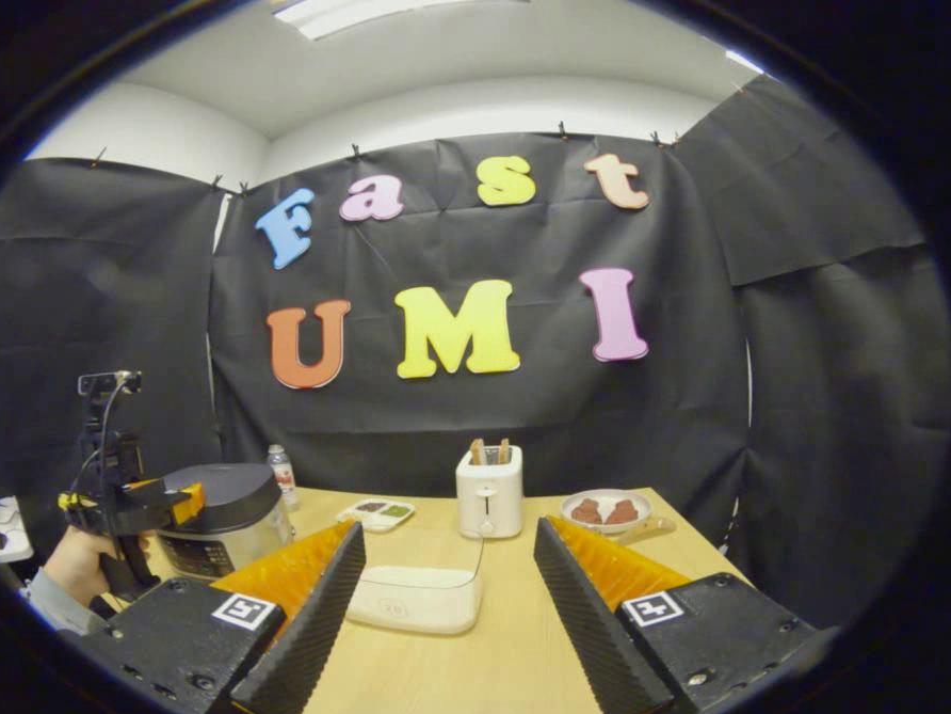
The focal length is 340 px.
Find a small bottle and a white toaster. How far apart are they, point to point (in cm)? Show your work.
Small bottle: pixel (281, 465), depth ≈ 78.5 cm
White toaster: pixel (489, 492), depth ≈ 61.1 cm
Difference across the image ≈ 49.8 cm
Depth difference = 78.5 − 61.1 = 17.4 cm
Distance = √(difference across the image² + depth difference²) = √(49.8² + 17.4²) = 52.8 cm
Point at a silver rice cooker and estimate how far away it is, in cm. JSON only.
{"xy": [239, 529], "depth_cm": 38.6}
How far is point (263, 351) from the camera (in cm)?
106.5
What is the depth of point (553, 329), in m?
0.914
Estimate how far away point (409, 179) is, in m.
0.997
